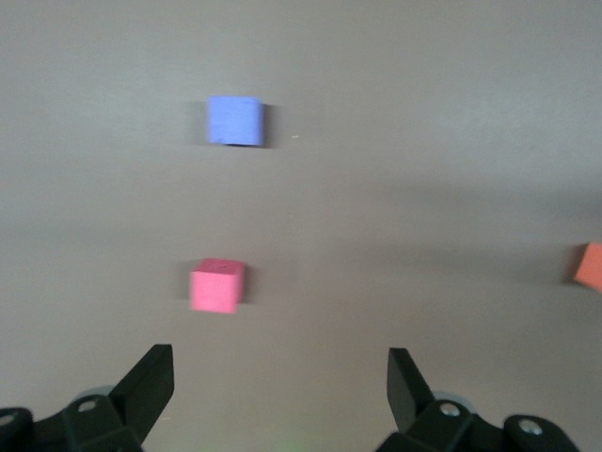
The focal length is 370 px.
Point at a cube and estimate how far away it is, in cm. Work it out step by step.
Position in the image: (235, 117)
Edges: (208, 121), (261, 121)
Size in pixels = 261 − 208 = 53 px
True size ≈ 6.9 cm
Distance = focal length × true size / size in pixels = 370 × 6.9 / 53 = 48.2 cm
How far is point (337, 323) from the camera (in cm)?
58.8
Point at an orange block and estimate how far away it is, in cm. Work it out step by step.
Position in the image: (588, 275)
Edges: (588, 245), (588, 286)
Size in pixels = 286 − 245 = 41 px
True size ≈ 6.5 cm
Distance = focal length × true size / size in pixels = 370 × 6.5 / 41 = 58.7 cm
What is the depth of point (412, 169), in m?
0.531
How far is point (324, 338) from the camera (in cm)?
59.5
